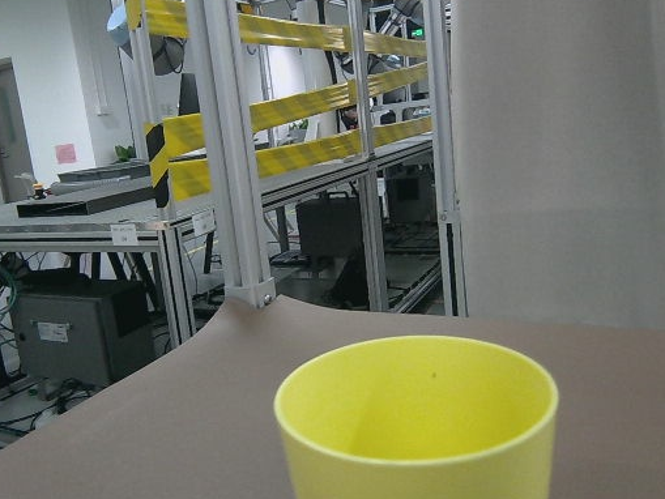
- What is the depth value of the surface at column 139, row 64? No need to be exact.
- 1300 millimeters
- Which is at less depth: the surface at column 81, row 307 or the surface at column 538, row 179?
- the surface at column 538, row 179
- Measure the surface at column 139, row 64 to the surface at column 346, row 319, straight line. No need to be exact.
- 1024 millimeters
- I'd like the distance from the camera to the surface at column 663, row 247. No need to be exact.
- 903 millimeters
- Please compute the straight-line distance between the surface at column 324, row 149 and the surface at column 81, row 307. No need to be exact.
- 968 millimeters
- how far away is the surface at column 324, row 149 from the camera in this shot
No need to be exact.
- 2117 millimeters
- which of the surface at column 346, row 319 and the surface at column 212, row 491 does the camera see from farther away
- the surface at column 346, row 319
